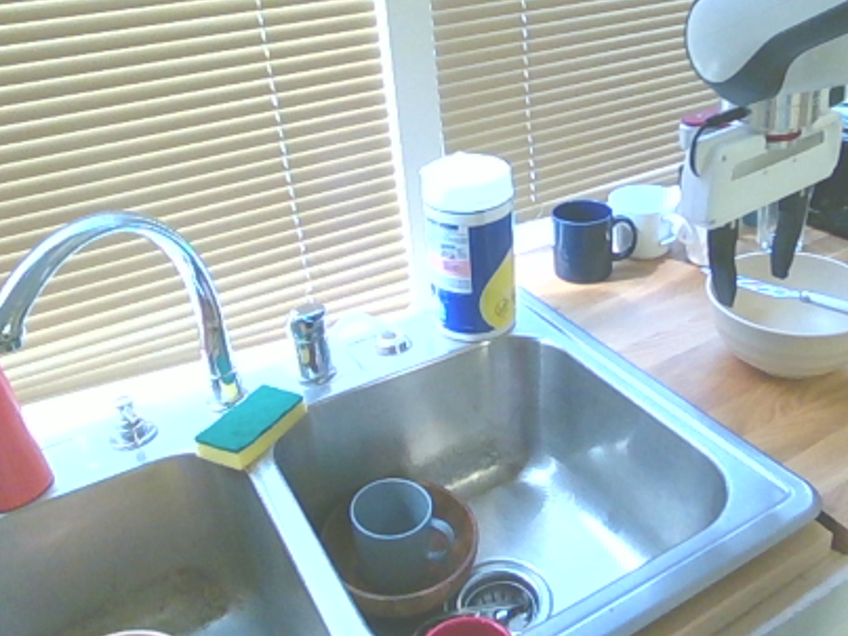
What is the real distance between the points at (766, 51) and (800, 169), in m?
0.25
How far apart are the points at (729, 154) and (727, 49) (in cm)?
14.8
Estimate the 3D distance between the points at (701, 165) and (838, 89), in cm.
16.1
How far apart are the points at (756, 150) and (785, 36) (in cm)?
20.3
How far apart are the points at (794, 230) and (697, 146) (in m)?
0.18
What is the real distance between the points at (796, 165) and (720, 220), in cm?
9.8
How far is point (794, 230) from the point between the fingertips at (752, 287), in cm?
6.9
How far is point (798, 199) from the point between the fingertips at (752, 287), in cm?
9.7
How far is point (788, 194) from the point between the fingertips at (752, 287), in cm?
9.7
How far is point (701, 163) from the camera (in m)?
0.70
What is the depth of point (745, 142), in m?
0.72
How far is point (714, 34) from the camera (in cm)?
58.7
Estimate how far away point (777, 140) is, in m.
0.73
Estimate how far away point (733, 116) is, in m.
0.72
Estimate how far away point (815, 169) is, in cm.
79.6
